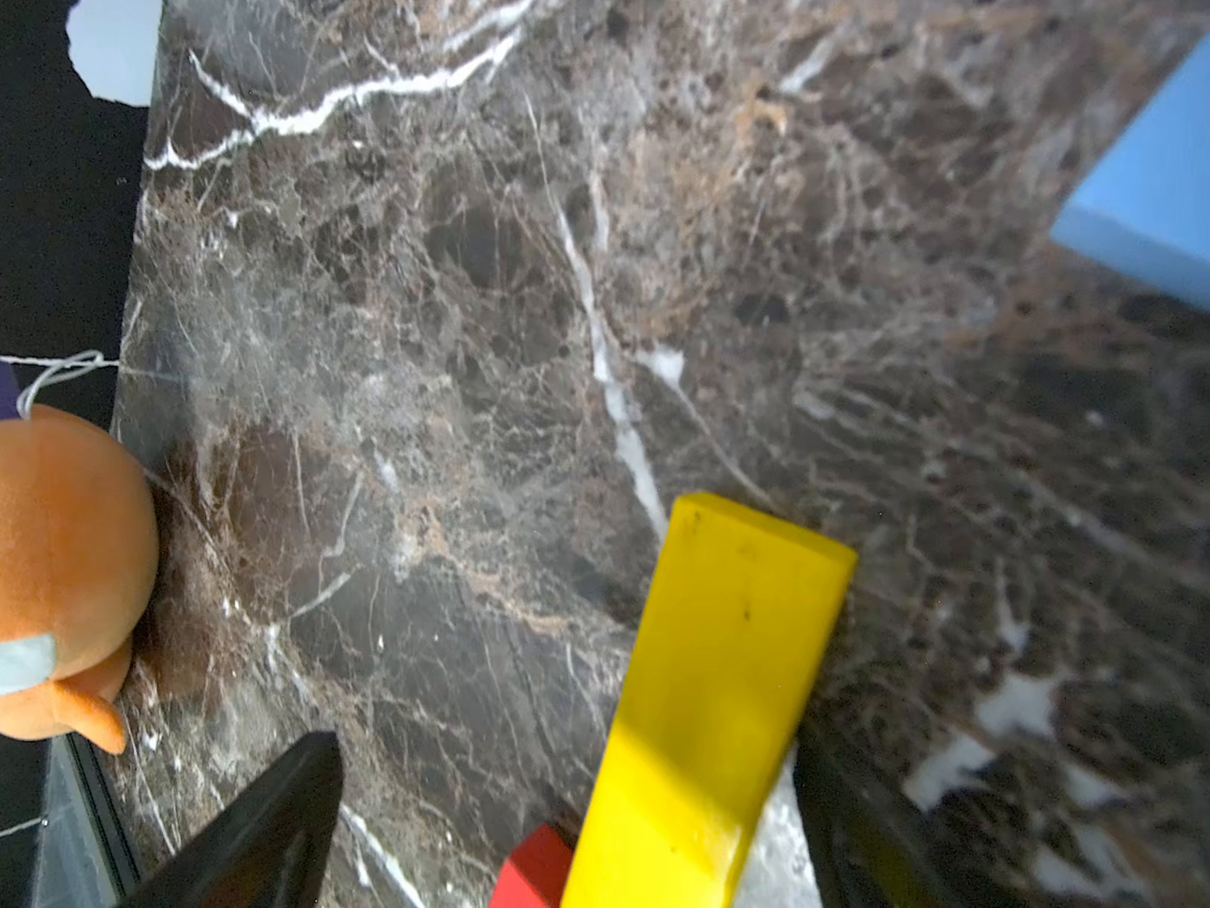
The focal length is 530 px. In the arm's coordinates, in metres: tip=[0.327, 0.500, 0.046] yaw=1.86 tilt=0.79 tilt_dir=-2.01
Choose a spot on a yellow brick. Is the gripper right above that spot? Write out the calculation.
Yellow brick: pixel (712, 684)
Going straight down, the gripper lands at: (603, 725)
Error right in the picture ≈ 0.023 m
Error up in the picture ≈ 0.013 m
Picture right, in the arm's axes = (cos(yaw), sin(yaw)) = (cos(1.86), sin(1.86)) = (-0.285, 0.958)
Picture up, in the arm's axes = (-sin(yaw), cos(yaw)) = (-0.958, -0.285)
Move = error right × picture right + error up × picture up = 0.023 × (-0.285, 0.958) + 0.013 × (-0.958, -0.285) = (-0.019, 0.018) m
Goal = tip + move = (0.327, 0.500) + (-0.019, 0.018) = (0.308, 0.518) m
Distance to move = √((-0.019)² + 0.018²) = 0.026 m
Lined up (within 0.02 m)? 0.026 ≥ 0.02, so no
